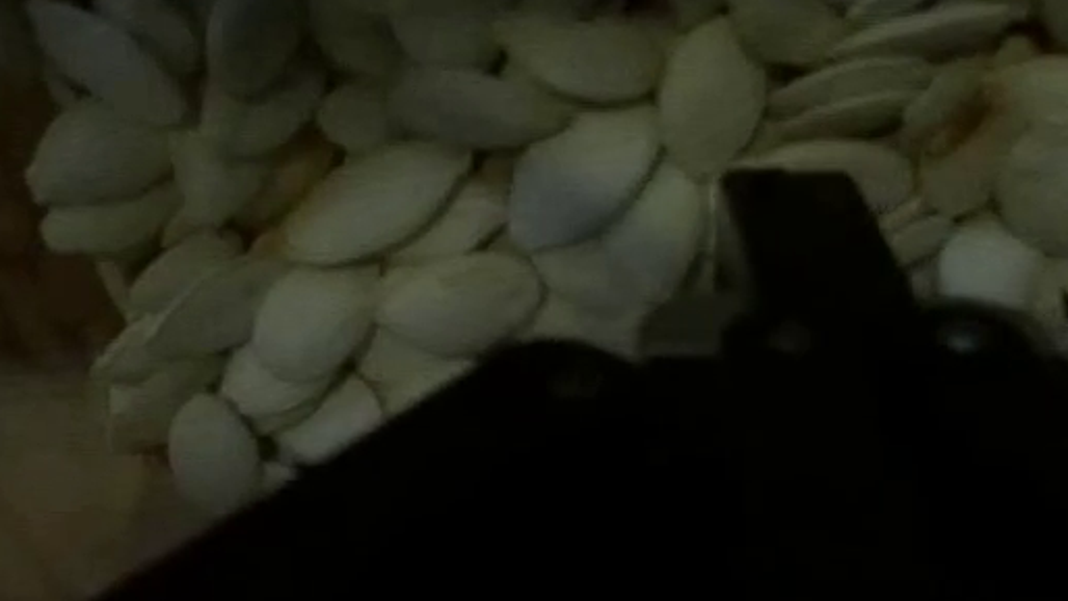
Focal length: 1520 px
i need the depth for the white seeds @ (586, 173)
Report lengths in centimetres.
approximately 16.9cm
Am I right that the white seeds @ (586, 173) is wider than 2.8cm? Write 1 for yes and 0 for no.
0
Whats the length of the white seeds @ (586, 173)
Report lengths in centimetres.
approximately 2.0cm
